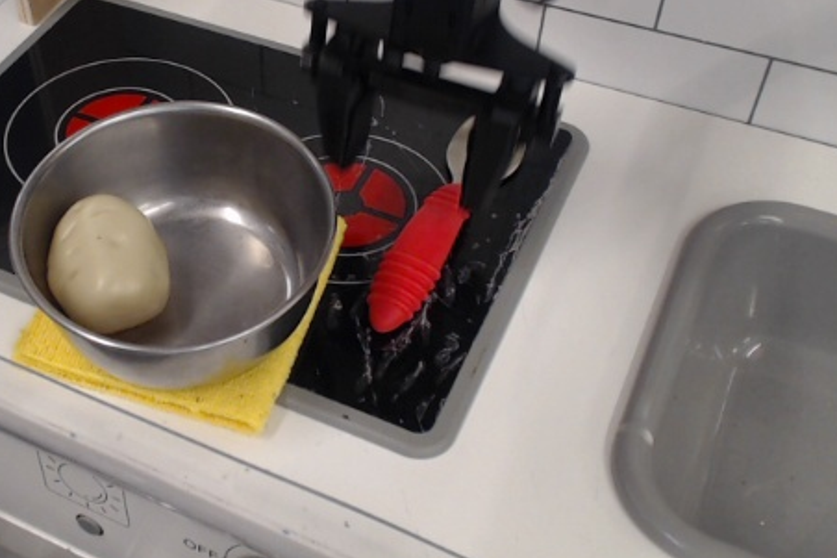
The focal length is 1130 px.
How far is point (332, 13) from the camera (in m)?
0.420
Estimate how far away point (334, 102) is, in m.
0.433
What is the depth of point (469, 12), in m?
0.387
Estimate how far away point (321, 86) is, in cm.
43.1
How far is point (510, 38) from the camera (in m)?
0.412
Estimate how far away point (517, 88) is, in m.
0.408
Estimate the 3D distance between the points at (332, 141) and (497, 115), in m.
0.071
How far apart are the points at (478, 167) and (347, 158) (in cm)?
5.9
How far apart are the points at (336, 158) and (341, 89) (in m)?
0.035
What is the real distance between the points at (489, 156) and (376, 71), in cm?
5.4
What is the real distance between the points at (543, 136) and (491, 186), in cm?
2.8
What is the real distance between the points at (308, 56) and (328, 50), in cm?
1.3
